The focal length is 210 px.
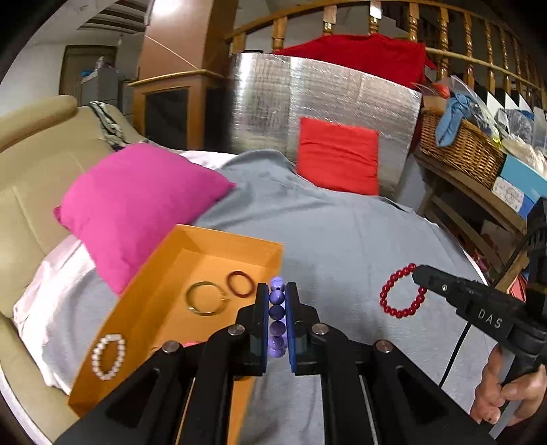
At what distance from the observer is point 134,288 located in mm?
249

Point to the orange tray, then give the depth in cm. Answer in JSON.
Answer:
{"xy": [218, 241], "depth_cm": 36.5}

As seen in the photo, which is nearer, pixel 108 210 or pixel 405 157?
pixel 108 210

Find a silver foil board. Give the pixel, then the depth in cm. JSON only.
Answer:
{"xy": [325, 99], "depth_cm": 86.9}

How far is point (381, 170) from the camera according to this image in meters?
1.015

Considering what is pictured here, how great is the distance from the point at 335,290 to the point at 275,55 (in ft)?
3.487

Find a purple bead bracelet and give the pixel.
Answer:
[277,313]

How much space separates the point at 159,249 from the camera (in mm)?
307

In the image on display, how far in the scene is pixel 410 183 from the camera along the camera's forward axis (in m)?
1.044

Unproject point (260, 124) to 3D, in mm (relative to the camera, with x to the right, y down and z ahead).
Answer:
(-67, -580, 991)

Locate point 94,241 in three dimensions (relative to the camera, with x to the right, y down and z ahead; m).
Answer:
(-0.325, 0.012, 0.276)

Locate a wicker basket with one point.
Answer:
(458, 147)

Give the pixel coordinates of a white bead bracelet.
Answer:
(108, 356)

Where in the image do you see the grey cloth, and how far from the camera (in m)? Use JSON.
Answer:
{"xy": [342, 233], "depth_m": 0.517}

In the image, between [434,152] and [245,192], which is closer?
[245,192]

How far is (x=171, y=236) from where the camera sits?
33.8 cm

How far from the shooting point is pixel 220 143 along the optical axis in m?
1.078

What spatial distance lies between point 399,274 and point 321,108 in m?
0.993

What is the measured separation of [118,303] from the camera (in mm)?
214

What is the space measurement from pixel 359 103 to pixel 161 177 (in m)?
0.975

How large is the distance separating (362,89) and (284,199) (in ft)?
2.507

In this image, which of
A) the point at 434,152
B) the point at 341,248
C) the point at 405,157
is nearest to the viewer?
the point at 341,248

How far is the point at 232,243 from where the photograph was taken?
36.1 centimetres
